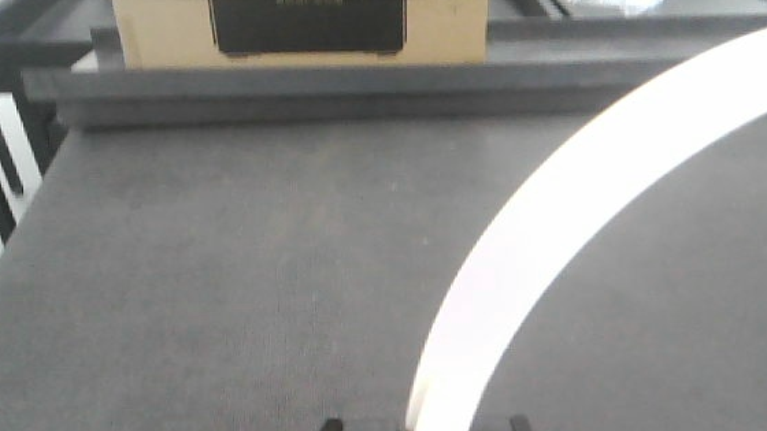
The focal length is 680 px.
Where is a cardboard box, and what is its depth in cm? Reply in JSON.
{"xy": [299, 19], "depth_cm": 83.3}
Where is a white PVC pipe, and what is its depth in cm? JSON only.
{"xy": [538, 246], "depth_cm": 9.3}
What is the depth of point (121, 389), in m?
0.533
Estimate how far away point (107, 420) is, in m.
0.509
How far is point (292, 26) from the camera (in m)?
0.836
